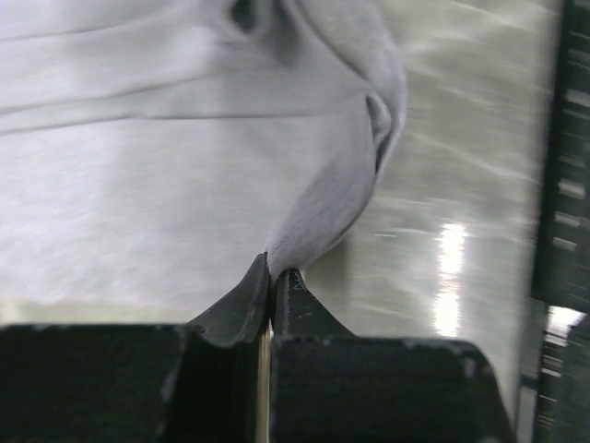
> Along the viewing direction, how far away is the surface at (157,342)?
33 mm
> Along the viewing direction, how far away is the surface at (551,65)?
155 mm
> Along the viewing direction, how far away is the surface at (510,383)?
173 mm
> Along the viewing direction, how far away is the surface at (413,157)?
171 mm
